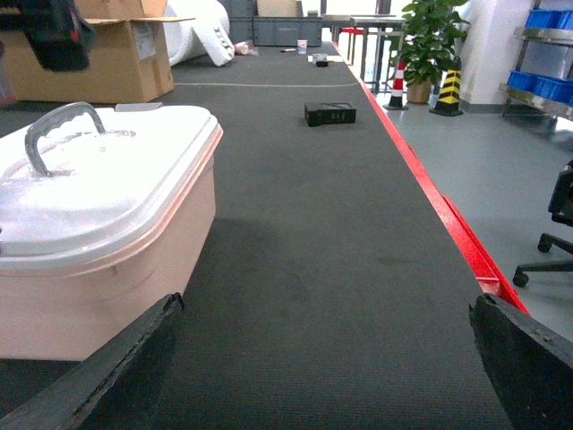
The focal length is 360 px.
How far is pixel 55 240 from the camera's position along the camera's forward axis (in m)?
0.228

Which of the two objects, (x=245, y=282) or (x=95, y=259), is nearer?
(x=95, y=259)

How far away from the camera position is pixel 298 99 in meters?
1.264

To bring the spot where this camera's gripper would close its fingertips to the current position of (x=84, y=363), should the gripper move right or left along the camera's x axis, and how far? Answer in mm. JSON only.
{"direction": "left", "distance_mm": 52}

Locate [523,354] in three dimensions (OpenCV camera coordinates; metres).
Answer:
(0.051, 0.029, 0.079)

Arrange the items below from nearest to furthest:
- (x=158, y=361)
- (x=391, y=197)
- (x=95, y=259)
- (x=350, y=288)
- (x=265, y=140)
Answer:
(x=158, y=361) → (x=95, y=259) → (x=350, y=288) → (x=391, y=197) → (x=265, y=140)

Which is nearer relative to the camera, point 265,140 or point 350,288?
point 350,288

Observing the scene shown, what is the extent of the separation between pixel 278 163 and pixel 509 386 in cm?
70.3

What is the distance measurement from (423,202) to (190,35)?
5.587 ft

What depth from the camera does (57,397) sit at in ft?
0.214

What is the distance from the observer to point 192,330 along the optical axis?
371mm

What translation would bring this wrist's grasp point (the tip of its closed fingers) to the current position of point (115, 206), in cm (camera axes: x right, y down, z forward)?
(-13.7, -3.5, 15.8)

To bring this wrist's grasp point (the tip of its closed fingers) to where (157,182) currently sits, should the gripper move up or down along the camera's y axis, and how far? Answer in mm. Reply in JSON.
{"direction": "up", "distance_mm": 56}

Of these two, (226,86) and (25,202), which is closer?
(25,202)

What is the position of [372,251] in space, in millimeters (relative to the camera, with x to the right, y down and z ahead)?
(110, 39, 491)

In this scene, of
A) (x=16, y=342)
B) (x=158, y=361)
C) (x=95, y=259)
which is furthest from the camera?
(x=16, y=342)

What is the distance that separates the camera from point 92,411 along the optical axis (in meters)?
0.066

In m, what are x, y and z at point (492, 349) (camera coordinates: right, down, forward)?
(0.051, 0.032, 0.090)

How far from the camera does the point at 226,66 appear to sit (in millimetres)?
1947

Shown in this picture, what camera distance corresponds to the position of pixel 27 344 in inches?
12.00

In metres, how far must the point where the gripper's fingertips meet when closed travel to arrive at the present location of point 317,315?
0.299

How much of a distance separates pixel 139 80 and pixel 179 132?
3.000ft

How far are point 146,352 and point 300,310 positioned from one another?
0.323 m

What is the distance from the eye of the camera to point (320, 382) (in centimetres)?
32.5

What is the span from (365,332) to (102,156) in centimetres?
31.7

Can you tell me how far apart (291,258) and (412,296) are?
0.158 m

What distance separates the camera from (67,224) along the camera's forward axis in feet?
0.791
